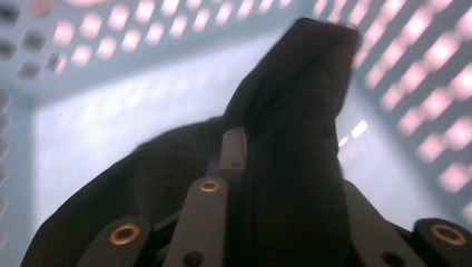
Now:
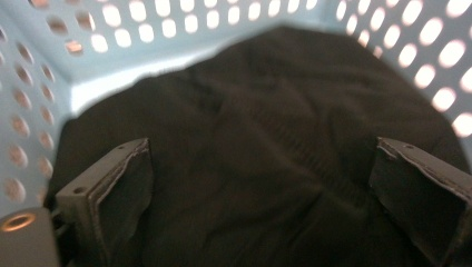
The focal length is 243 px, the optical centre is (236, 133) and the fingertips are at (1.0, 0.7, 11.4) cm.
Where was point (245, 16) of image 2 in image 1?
[233, 15]
